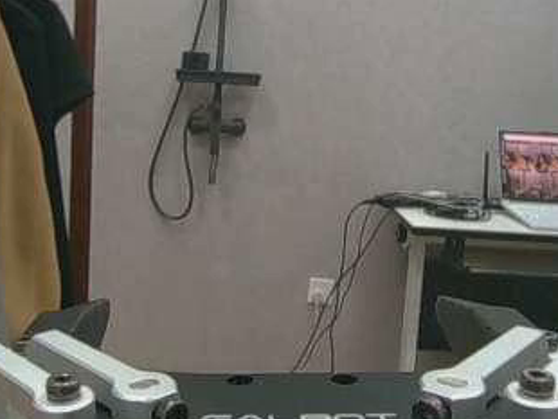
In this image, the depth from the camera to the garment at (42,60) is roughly 1.07m.
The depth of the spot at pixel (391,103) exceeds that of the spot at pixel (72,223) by 0.79m.
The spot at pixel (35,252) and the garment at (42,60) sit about 0.30m from each other.
